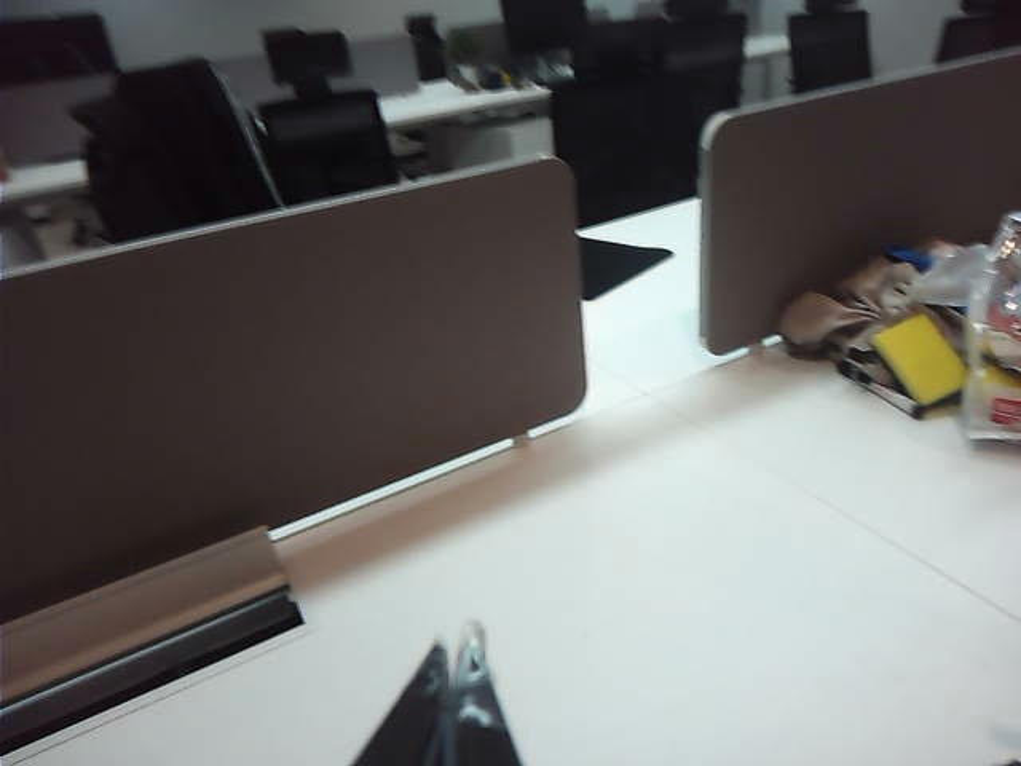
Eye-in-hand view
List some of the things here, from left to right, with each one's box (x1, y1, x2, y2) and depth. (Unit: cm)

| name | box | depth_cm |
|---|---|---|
| gray desk divider | [0, 160, 585, 622] | 66.9 |
| black computer monitor | [0, 13, 118, 86] | 367.5 |
| gray desk divider | [0, 73, 115, 166] | 364.7 |
| black office chair | [72, 59, 281, 241] | 241.1 |
| gray desk divider | [214, 35, 420, 109] | 436.7 |
| black office chair | [260, 91, 399, 204] | 285.2 |
| black computer monitor | [263, 29, 351, 97] | 274.1 |
| green potted plant | [445, 30, 483, 89] | 439.9 |
| black office chair | [550, 77, 672, 227] | 247.7 |
| black office chair | [651, 13, 747, 198] | 280.6 |
| gray desk divider | [700, 53, 1021, 353] | 95.7 |
| black office chair | [788, 0, 873, 93] | 392.5 |
| yellow sponge | [873, 314, 967, 405] | 89.0 |
| clear plastic bag | [909, 243, 989, 308] | 89.4 |

